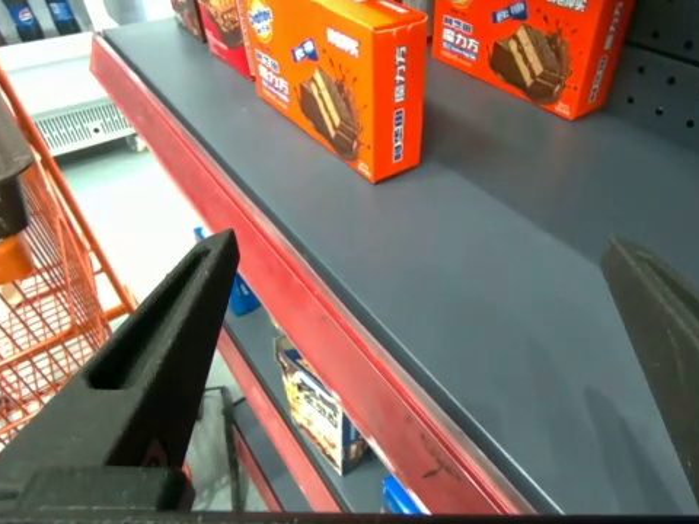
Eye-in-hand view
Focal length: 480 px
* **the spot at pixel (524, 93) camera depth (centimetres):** 43.3
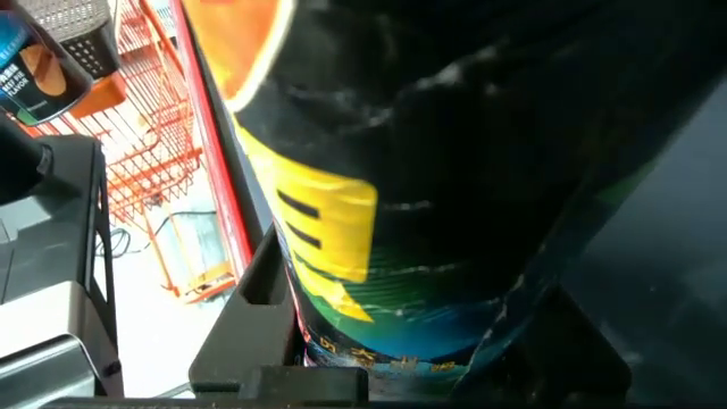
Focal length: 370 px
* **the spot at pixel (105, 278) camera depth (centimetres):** 35.4
